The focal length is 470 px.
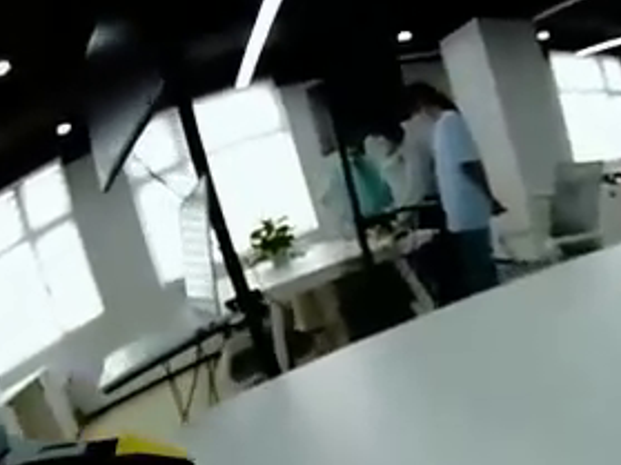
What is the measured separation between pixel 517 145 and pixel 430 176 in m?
1.673

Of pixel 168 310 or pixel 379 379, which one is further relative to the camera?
pixel 168 310

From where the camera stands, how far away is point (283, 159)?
4298 millimetres

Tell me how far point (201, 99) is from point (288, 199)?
4.203ft

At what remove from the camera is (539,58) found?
358.5 cm

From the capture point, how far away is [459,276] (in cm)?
217.3

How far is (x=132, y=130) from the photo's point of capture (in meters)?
0.816

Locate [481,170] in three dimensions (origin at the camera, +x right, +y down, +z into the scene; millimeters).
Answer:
(768, -319, 2099)

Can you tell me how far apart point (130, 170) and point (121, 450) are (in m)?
4.193

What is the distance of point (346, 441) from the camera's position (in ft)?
1.480

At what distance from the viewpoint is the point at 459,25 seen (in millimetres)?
3967

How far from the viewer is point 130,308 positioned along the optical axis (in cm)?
397.9

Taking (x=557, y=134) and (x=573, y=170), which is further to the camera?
(x=557, y=134)

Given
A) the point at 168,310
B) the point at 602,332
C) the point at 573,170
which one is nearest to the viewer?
the point at 602,332

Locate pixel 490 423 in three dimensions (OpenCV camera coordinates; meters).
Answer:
(0.165, 0.174, 0.383)

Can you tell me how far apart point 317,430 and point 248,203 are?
378.3 centimetres

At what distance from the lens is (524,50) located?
3537 mm

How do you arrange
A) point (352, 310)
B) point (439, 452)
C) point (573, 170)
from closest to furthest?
point (439, 452) → point (573, 170) → point (352, 310)

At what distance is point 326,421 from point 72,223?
4.064 metres

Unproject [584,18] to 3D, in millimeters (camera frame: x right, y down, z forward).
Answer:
(2379, -2356, 3800)

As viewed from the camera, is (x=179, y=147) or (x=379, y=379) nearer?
(x=379, y=379)

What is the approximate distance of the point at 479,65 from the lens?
11.662 ft

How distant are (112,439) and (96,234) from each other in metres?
4.150
